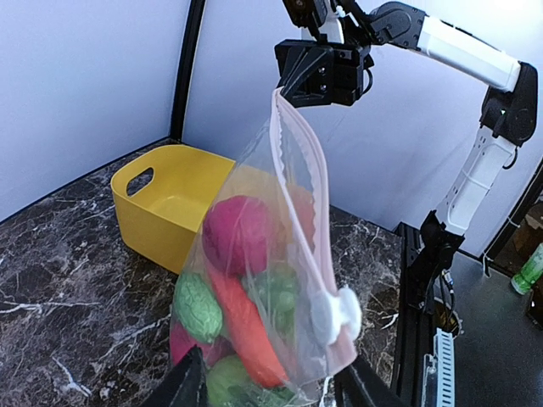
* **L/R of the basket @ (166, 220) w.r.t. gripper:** Left
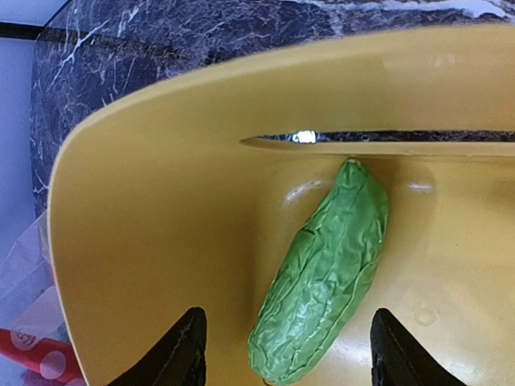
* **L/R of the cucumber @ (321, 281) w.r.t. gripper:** Right
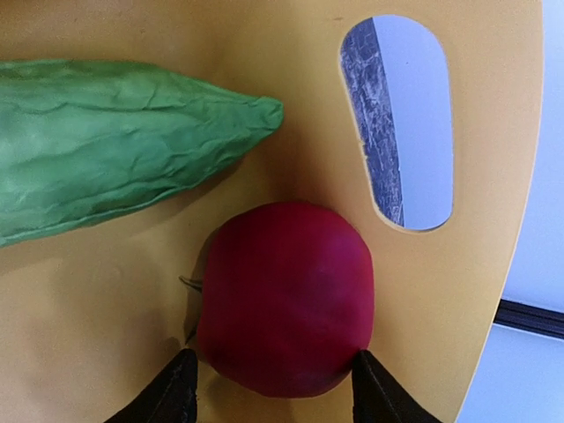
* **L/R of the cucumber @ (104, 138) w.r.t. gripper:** Left
